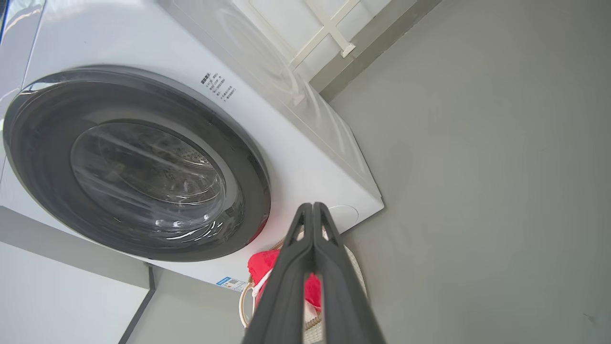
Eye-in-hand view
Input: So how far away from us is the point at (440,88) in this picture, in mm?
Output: 696 mm or so.
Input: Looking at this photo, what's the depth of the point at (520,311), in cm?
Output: Looks like 33.2 cm.
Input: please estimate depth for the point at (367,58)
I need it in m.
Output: I'd say 1.080 m.
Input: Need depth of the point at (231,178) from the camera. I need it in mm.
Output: Its depth is about 469 mm.
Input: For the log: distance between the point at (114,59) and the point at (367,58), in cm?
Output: The distance is about 103.8 cm.
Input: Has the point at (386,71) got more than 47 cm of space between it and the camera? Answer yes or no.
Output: yes
